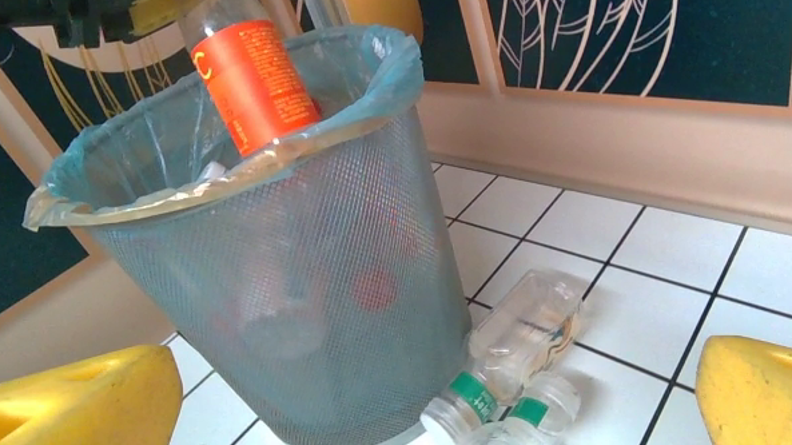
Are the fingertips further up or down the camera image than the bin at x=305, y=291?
In the camera image, the fingertips appear further down.
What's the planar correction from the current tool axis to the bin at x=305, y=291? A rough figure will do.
You'd move 7cm left and 14cm down.
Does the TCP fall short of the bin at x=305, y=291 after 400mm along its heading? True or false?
False
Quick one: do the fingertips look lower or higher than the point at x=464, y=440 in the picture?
In the picture, the fingertips appear higher than the point at x=464, y=440.
